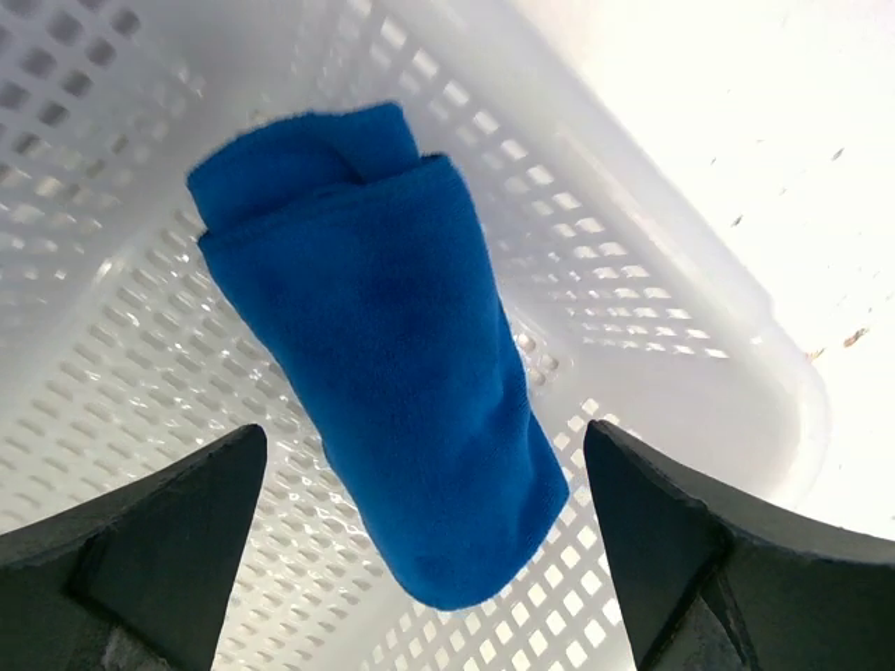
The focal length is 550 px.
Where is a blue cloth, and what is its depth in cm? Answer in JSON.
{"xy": [343, 243], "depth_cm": 15.4}
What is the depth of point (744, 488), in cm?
18.3
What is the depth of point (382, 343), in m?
0.165
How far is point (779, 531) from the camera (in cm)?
7.6
